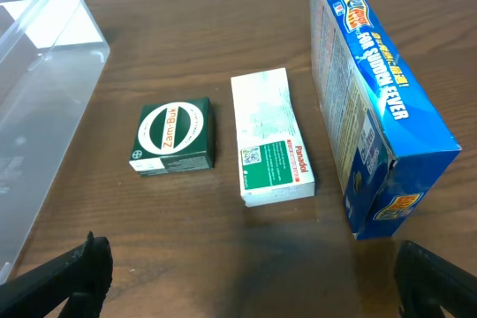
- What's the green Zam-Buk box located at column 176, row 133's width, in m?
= 0.063
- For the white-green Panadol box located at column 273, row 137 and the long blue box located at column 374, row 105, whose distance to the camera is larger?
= white-green Panadol box
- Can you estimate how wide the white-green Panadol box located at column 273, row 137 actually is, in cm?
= 4.8
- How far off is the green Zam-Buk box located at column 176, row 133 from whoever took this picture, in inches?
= 9.2
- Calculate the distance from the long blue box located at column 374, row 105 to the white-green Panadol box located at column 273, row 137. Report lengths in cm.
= 9.9
